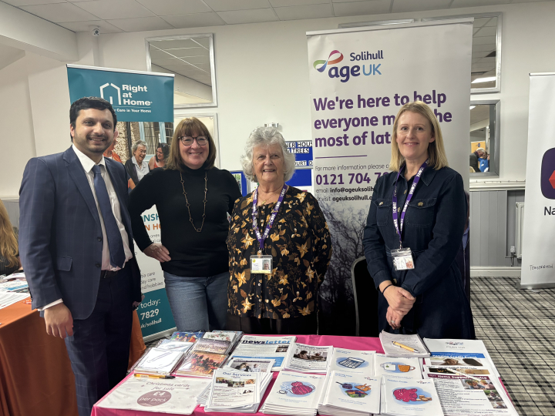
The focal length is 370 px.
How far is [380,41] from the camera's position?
7.58 feet

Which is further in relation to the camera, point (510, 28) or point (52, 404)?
point (510, 28)

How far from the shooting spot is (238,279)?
1676 millimetres

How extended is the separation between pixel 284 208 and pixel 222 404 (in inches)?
34.7

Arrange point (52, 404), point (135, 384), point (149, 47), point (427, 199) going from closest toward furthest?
point (135, 384), point (427, 199), point (52, 404), point (149, 47)

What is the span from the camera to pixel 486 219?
4.57 metres

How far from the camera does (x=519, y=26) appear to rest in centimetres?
427

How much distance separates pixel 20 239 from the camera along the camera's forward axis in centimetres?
154

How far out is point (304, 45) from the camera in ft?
15.5

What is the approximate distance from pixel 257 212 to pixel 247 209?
64 millimetres

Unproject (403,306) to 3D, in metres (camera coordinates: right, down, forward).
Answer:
(0.55, 0.43, 1.57)

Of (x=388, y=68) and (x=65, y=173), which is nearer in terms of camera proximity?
(x=65, y=173)

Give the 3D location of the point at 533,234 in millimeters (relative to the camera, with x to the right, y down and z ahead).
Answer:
(2789, 290, 3857)

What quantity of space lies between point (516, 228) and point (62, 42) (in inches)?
246

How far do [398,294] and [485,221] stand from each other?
12.1 ft

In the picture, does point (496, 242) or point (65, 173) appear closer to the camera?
point (65, 173)

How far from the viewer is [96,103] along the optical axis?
1.67 m

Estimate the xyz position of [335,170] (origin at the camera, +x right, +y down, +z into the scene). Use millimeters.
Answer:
(396, -253, 2461)

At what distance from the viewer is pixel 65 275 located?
1.59 m

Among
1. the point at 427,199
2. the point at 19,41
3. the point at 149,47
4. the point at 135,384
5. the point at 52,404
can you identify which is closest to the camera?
the point at 135,384

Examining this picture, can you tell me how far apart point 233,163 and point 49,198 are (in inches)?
142

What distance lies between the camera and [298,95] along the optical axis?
15.9ft

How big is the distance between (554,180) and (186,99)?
457cm
